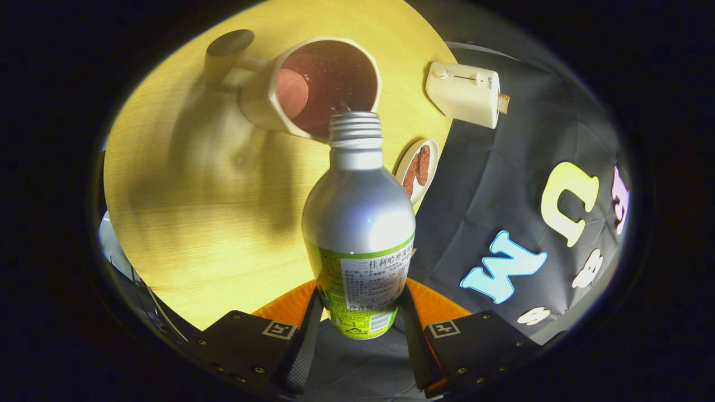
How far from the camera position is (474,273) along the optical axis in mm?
611

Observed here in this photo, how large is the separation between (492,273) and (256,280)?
2.612ft

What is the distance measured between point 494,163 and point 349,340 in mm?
1076

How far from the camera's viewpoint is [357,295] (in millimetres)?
92

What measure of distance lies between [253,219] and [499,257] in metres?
0.788

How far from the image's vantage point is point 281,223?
244 mm

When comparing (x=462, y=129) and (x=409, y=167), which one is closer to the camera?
(x=409, y=167)

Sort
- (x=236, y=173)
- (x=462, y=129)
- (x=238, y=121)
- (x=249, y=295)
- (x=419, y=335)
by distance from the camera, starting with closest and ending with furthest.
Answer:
(x=419, y=335) < (x=238, y=121) < (x=236, y=173) < (x=249, y=295) < (x=462, y=129)

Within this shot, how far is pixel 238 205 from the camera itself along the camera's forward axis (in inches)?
7.30

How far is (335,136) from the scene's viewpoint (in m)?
0.080

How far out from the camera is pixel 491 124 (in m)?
0.344

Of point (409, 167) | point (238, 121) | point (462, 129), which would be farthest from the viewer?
point (462, 129)

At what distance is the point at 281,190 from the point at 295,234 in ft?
0.289

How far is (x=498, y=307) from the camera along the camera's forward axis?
20.83 inches

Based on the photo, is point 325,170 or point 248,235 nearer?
point 248,235

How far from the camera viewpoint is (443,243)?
0.688 meters

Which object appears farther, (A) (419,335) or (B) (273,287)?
(B) (273,287)

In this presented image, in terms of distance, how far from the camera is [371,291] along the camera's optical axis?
0.091 meters

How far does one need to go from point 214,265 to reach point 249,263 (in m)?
0.060

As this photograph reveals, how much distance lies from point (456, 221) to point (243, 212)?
2.267 feet

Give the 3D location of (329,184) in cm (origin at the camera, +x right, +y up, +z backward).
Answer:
(-1.5, 1.3, -8.3)

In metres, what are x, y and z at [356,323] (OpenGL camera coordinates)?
(-0.004, -0.095, -0.107)

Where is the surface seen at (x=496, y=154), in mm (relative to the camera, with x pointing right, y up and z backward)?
(502, 230, -524)
